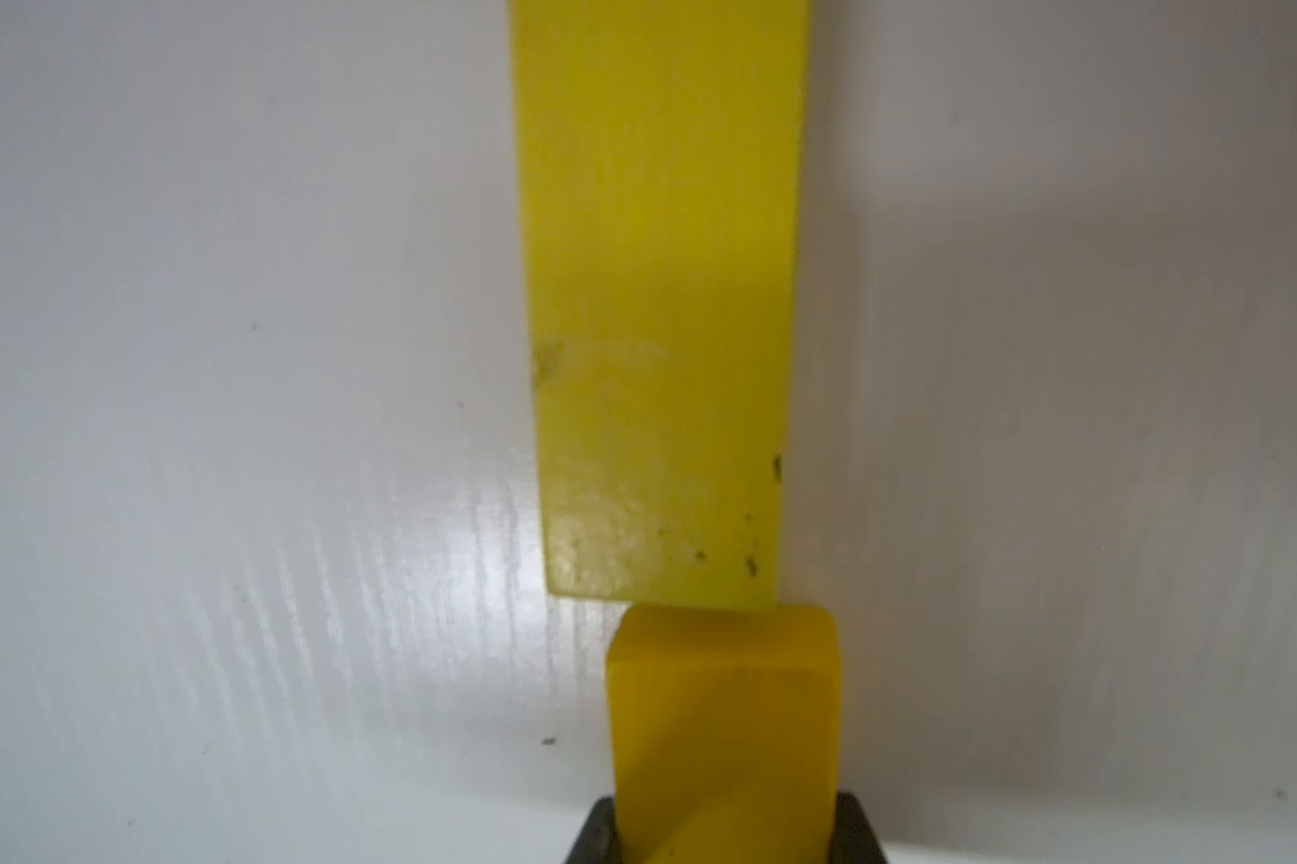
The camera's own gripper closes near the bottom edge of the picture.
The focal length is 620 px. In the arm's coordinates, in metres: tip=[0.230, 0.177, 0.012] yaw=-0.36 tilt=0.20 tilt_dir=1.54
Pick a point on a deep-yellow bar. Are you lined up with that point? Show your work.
Deep-yellow bar: pixel (722, 709)
Spot straight below the gripper: (721, 837)
Offset right in the picture ≈ 0.001 m
Offset up in the picture ≈ 0.029 m
Picture right, in the arm's axes = (cos(yaw), sin(yaw)) = (cos(-0.36), sin(-0.36)) = (0.936, -0.352)
Picture up, in the arm's axes = (-sin(yaw), cos(yaw)) = (0.352, 0.936)
Move = offset right × picture right + offset up × picture up = 0.001 × (0.936, -0.352) + 0.029 × (0.352, 0.936) = (0.011, 0.027) m
Target = tip + move = (0.230, 0.177) + (0.011, 0.027) = (0.241, 0.204) m
Length of the move = √(0.011² + 0.027²) = 0.029 m
Lined up (within 0.02 m)? 0.029 ≥ 0.02, so no
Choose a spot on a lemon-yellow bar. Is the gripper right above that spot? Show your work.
Lemon-yellow bar: pixel (662, 282)
Spot straight below the gripper: (721, 837)
Offset right in the picture ≈ -0.006 m
Offset up in the picture ≈ 0.077 m
Picture right, in the arm's axes = (cos(yaw), sin(yaw)) = (cos(-0.36), sin(-0.36)) = (0.936, -0.352)
Picture up, in the arm's axes = (-sin(yaw), cos(yaw)) = (0.352, 0.936)
Move = offset right × picture right + offset up × picture up = -0.006 × (0.936, -0.352) + 0.077 × (0.352, 0.936) = (0.021, 0.074) m
Target = tip + move = (0.230, 0.177) + (0.021, 0.074) = (0.251, 0.251) m
Length of the move = √(0.021² + 0.074²) = 0.077 m
Lined up (within 0.02 m)? 0.077 ≥ 0.02, so no
